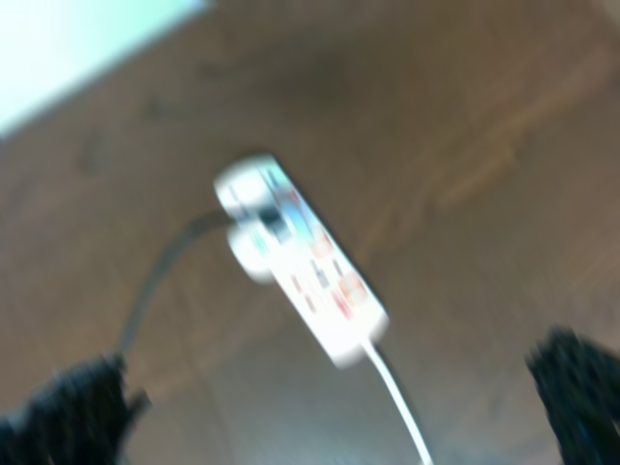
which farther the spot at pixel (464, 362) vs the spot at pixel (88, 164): The spot at pixel (88, 164).
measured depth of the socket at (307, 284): 39 centimeters.
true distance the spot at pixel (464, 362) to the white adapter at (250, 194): 26 centimeters.
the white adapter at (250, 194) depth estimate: 40 centimeters.
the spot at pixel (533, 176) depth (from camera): 42 centimeters.
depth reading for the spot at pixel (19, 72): 44 centimeters.
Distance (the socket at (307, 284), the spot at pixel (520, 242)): 21 centimeters.
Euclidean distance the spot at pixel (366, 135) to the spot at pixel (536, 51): 21 centimeters.
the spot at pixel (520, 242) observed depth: 41 centimeters.
